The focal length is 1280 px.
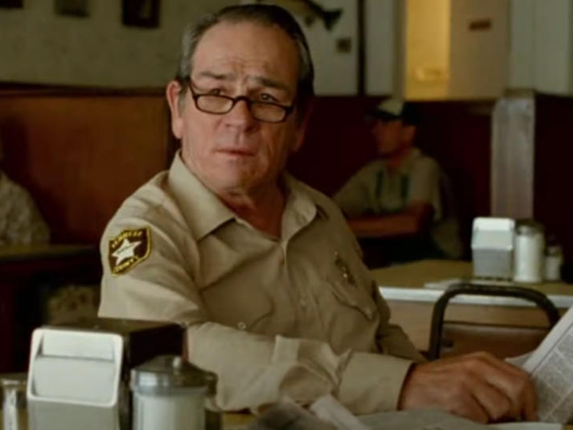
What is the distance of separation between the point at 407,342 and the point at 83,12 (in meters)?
5.56

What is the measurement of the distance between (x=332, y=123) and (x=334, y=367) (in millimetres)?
5542

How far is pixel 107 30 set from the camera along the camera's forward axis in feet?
25.1

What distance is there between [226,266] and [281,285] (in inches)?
4.3

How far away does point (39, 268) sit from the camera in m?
5.07

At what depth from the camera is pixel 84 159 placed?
5.85 meters

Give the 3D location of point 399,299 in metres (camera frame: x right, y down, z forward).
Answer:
(0.33, 0.24, 3.67)

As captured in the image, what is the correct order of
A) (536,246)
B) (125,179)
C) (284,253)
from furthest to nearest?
(125,179) → (536,246) → (284,253)

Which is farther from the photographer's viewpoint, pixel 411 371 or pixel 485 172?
pixel 485 172

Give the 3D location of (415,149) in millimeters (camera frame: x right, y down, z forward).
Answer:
(688, -349, 6791)

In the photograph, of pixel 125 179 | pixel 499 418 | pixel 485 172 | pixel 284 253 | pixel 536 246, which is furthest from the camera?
pixel 485 172

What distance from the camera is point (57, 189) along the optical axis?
5937 millimetres

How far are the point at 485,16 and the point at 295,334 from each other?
711cm

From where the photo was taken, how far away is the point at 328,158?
716cm

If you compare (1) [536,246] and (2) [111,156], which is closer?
(1) [536,246]

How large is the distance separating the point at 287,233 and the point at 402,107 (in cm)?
473

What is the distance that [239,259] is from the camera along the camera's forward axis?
2.03 metres

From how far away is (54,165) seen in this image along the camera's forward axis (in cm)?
594

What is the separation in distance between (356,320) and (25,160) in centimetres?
409

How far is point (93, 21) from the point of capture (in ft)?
24.8

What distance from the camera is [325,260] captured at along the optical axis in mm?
2202

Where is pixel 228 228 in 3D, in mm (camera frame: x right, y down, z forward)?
(-94, 23, 2079)

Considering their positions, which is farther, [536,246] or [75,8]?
[75,8]
